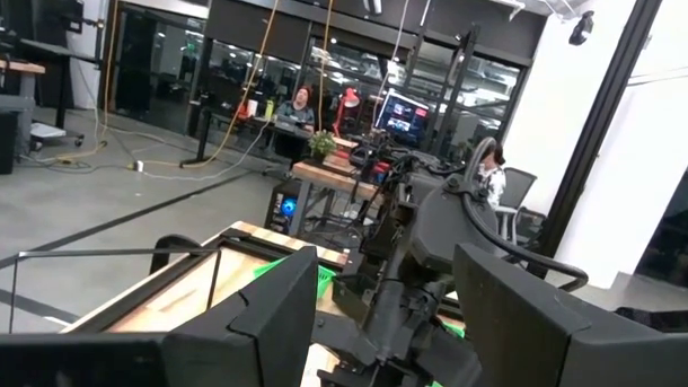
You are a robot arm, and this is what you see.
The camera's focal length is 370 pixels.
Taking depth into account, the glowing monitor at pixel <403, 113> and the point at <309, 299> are 3060 mm apart.
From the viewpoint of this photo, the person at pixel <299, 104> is 3565 mm away.
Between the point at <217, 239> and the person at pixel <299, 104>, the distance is 2866 mm.
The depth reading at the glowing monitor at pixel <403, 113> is 3030 mm.
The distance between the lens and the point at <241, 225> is 1043 mm.
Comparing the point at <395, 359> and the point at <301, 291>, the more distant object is the point at <395, 359>.
